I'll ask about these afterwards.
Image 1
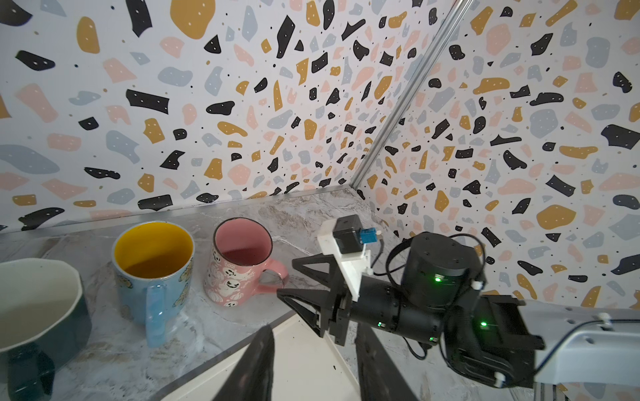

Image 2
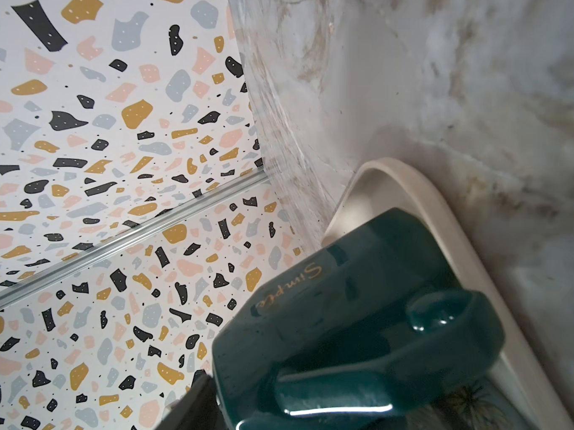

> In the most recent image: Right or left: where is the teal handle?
right
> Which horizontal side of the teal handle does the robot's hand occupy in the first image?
right
